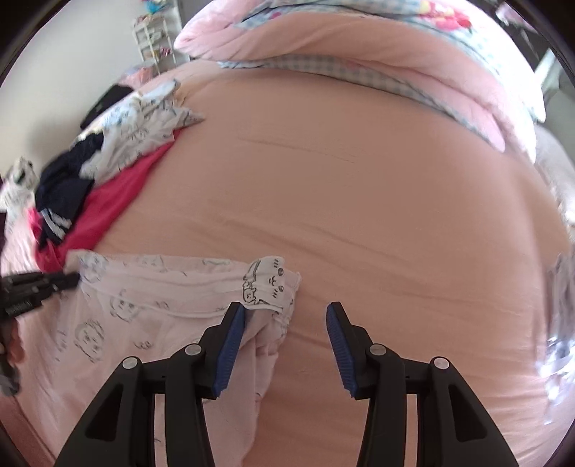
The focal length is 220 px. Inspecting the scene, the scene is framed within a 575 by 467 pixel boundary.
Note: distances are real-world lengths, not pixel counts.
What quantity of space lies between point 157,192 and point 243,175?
11.3 centimetres

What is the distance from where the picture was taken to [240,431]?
0.105m

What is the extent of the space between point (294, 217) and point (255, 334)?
11.0 centimetres

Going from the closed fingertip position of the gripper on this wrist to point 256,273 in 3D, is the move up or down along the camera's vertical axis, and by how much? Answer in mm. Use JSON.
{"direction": "up", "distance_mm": 21}

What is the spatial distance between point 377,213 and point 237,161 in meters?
0.170

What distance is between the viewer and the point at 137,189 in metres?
0.237

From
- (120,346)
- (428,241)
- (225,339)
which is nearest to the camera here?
(225,339)

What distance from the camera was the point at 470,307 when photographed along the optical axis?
0.461 ft

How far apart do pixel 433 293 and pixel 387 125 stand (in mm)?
265

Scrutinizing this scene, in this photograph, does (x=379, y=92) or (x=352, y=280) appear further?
(x=379, y=92)

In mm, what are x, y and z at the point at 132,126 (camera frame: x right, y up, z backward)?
(-267, 210, -268)

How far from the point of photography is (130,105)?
29.3cm

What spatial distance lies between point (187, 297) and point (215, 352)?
93mm

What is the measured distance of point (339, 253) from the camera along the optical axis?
176 mm

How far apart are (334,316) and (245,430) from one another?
3.86 inches

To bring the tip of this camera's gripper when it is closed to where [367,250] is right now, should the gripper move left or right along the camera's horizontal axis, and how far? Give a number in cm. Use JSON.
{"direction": "right", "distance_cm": 6.5}

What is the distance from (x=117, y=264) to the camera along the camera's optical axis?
0.578 ft

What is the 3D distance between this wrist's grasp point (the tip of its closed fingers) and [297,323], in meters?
0.024

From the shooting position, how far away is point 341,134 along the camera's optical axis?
26.7 centimetres

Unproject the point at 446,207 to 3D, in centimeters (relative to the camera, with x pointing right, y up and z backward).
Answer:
(17.6, 4.6, -19.7)

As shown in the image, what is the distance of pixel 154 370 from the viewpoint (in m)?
0.066

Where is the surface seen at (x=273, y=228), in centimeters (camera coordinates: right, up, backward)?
(-1.3, 1.8, -19.3)

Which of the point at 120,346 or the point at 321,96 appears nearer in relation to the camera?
the point at 120,346

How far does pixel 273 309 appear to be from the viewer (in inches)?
4.81

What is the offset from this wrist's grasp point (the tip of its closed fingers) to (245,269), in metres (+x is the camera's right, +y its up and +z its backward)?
(-0.034, 0.020, -0.038)

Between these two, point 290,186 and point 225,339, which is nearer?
point 225,339

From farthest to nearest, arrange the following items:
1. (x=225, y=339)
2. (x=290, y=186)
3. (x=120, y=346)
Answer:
(x=290, y=186) → (x=120, y=346) → (x=225, y=339)
